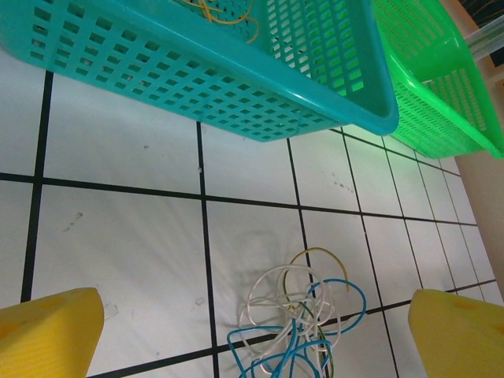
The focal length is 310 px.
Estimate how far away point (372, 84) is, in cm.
22.7
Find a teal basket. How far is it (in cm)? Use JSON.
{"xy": [95, 45], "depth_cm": 14.7}
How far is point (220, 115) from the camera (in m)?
0.219
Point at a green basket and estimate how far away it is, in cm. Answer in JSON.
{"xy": [446, 113], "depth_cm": 33.9}
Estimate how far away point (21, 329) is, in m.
0.067
